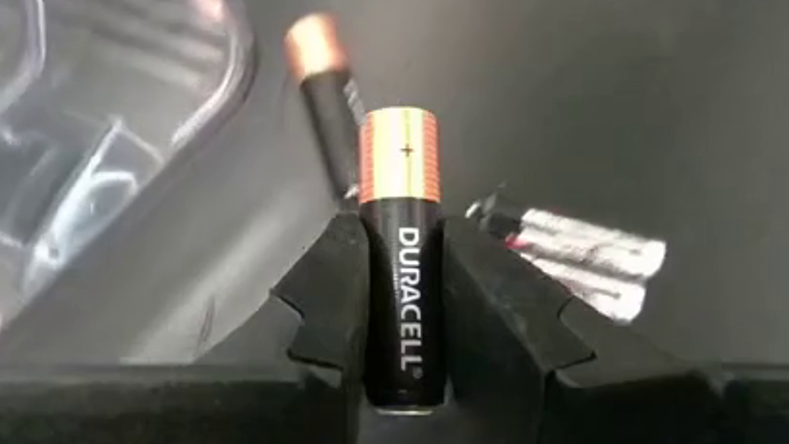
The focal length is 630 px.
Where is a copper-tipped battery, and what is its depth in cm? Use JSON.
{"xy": [402, 217], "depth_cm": 9.4}
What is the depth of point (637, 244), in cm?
15.0
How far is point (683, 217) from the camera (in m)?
0.152
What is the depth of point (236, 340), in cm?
6.4
